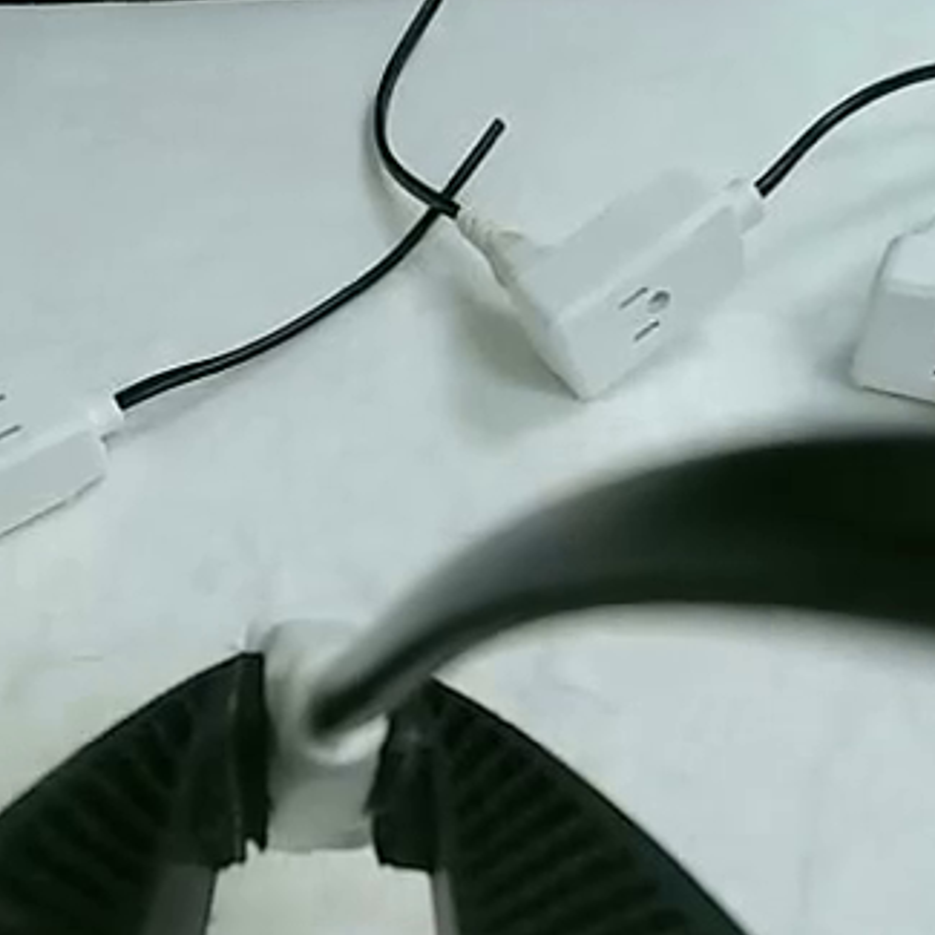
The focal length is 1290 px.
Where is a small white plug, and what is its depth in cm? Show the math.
Position in the image: (602, 297)
Opposite edges: (516, 312), (707, 188)
Apparent span = √((707 − 516)² + (312 − 188)²) = 228 px
Physical span ≈ 4.7 cm
Distance = focal length × physical span ÷ apparent span = 1290 × 4.7 ÷ 228 = 26.6 cm
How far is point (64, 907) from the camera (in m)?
0.094
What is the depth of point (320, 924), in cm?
22.3
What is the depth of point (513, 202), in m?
0.341
